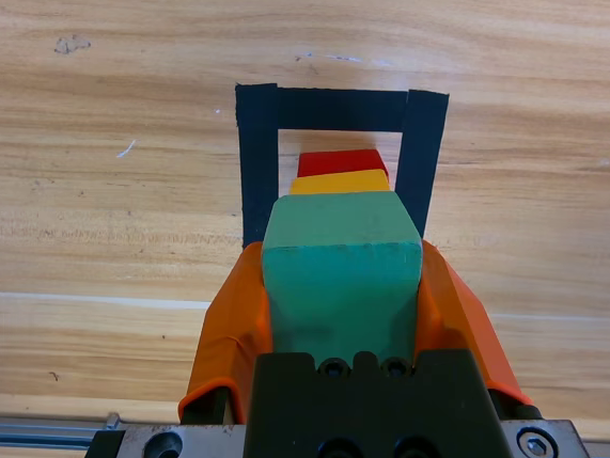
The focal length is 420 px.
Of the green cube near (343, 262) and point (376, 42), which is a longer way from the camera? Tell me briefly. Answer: point (376, 42)
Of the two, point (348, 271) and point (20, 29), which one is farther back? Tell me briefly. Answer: Point (20, 29), I'd say.
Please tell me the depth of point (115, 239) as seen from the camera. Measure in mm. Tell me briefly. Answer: Roughly 243 mm.
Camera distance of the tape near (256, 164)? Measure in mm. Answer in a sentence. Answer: Its depth is about 220 mm.
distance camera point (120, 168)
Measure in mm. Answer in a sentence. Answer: That's 223 mm.
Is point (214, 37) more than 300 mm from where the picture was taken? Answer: No
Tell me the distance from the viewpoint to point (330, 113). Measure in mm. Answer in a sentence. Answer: Its depth is about 206 mm.
